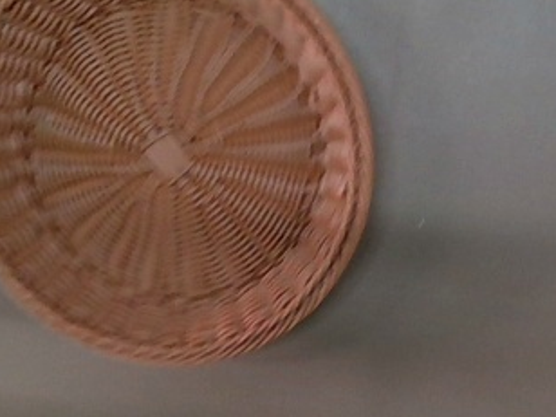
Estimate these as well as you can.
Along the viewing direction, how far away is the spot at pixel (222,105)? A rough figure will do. Maybe 21 inches.
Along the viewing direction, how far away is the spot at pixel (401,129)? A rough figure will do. Maybe 20 inches.
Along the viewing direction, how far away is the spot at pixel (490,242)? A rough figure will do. Maybe 20 inches.
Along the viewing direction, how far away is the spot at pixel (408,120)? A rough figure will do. Maybe 20 inches.
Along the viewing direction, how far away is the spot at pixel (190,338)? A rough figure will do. Maybe 21 inches.
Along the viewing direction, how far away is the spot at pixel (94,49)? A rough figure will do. Maybe 21 inches.
